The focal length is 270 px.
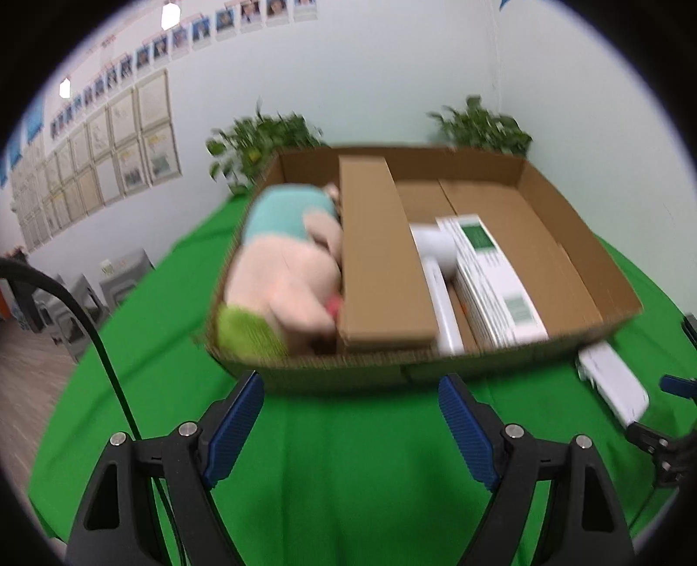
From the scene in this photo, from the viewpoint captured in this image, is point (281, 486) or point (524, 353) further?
point (524, 353)

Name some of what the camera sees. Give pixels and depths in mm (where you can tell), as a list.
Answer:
- green table [348,457]: 172 mm
- pink plush toy [287,279]: 180 mm
- black cable [87,322]
- long brown carton [378,261]: 194 mm
- open cardboard box [580,244]

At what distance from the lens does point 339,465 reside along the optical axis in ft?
0.55

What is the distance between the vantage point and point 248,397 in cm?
9.4

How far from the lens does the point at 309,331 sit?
0.17 m

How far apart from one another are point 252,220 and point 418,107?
1.19m

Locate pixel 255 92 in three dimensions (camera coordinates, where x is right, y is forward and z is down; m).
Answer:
(-0.441, 0.892, -0.955)

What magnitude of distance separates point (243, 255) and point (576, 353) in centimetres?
34.7

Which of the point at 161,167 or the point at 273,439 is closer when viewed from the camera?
the point at 273,439

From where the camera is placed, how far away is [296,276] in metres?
0.18

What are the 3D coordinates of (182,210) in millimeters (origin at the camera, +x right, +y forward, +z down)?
(-933, 1205, -495)

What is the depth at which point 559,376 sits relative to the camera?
0.670ft

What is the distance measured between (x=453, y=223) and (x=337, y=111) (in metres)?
1.04

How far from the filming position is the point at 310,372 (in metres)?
0.17

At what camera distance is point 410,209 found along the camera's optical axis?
37.4cm

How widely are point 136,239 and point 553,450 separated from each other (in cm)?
192.3

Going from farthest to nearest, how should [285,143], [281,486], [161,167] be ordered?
1. [161,167]
2. [285,143]
3. [281,486]

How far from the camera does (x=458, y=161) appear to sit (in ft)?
1.28
